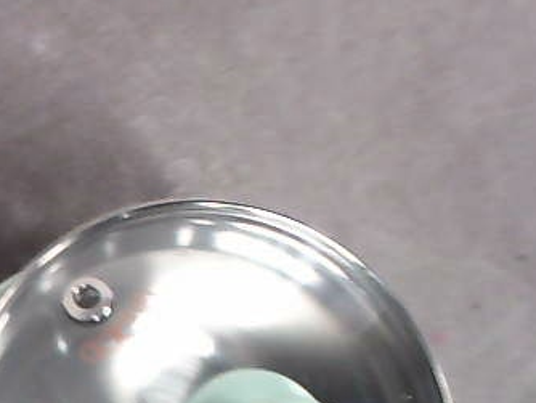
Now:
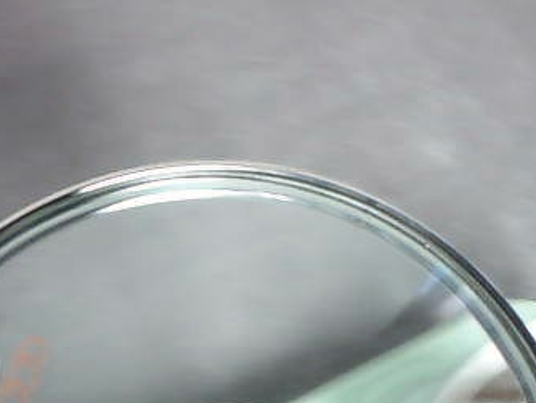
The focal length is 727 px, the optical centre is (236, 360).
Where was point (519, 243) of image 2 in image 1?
[149, 145]
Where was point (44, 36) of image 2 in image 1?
out of view
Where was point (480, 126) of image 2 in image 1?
[87, 11]
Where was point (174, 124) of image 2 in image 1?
out of view
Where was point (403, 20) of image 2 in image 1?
out of view
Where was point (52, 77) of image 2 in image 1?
out of view
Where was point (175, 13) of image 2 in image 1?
out of view
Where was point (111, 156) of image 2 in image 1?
out of view
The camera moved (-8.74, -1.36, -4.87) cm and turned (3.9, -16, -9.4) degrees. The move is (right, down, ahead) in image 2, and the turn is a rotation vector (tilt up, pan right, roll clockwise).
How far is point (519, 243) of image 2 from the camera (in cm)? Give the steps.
In image 1: (149, 145)
Lens distortion: small
With the camera's turn undone = (149, 145) rotated by (-3.9, 16, 9.4) degrees = (385, 201)
Parallax in x = 385 - 519 = -134 px
Pixels from centre = 385 - 236 = 149 px
Depth = (focal length * move right - pixels from centre * move ahead) / parallax = (727 * (-8.74) - 149 * (-4.87)) / (-134) = (-6353.98 - (-725.63)) / (-134) = -5628.35 / (-134) = 42.0 cm
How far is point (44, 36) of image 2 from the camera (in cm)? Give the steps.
In image 1: out of view, so can't triangulate
Depth: about 40.7 cm
